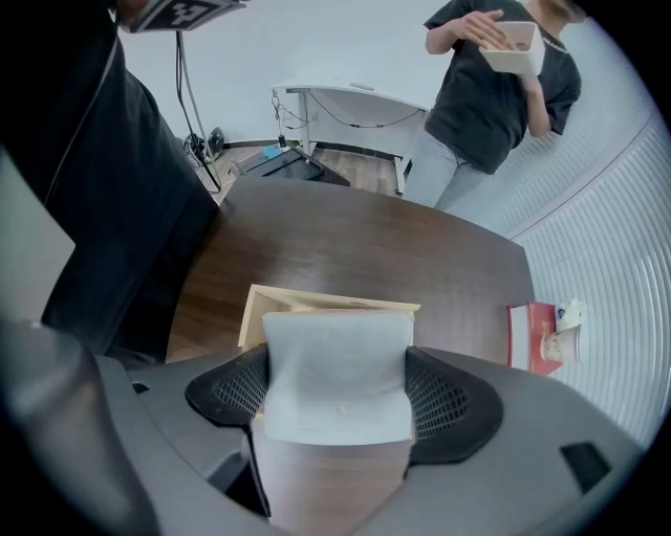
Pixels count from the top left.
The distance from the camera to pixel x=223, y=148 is 146.6 centimeters.
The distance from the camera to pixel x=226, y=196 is 25.9 centimeters.
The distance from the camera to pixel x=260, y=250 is 22.5 centimeters.
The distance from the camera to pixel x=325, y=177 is 107.6 centimeters.
